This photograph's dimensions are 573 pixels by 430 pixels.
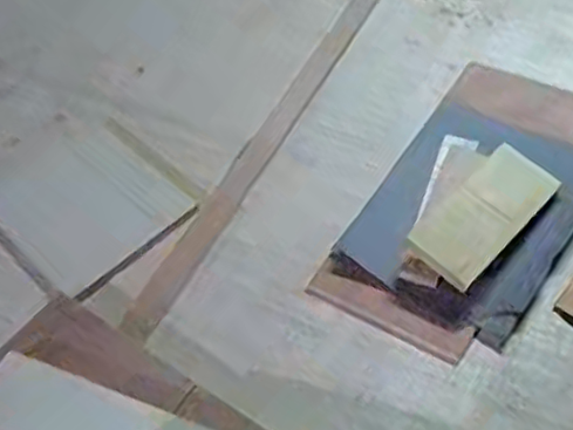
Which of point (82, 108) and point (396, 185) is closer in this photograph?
point (396, 185)

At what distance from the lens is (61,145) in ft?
3.945

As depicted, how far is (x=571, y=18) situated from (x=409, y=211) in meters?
0.487

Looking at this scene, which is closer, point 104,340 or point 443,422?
point 443,422

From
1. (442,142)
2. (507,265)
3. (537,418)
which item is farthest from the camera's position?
(442,142)

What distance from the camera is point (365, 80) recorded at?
3.322ft

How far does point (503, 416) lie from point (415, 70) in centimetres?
51.3

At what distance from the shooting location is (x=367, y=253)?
823mm

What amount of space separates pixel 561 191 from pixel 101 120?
29.49 inches

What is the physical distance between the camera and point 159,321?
816 mm

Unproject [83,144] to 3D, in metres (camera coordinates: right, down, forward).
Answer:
(-0.347, -0.123, 1.226)

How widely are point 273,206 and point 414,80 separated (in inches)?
11.30

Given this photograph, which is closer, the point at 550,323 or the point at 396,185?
the point at 550,323

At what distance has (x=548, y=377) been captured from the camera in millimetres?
732

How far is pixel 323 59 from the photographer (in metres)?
1.049

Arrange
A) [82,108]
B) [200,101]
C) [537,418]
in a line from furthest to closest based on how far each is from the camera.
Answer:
[200,101] → [82,108] → [537,418]

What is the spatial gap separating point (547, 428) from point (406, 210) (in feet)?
0.951

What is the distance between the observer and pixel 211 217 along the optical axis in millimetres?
896

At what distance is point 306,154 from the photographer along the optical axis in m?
0.938

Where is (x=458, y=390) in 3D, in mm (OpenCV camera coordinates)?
(181, 183, 734)

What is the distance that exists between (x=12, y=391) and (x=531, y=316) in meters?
0.565

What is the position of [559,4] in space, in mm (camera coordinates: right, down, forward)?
(440, -340, 1103)

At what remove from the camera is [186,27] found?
124.9 cm
